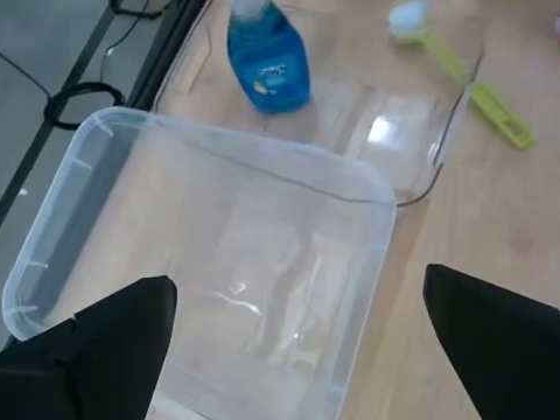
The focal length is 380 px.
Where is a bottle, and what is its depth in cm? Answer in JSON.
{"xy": [267, 58], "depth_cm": 35.2}
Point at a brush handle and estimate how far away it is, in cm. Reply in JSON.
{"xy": [509, 123], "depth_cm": 36.4}
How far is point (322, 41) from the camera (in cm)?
44.6
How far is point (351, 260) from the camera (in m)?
0.370
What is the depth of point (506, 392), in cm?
7.5
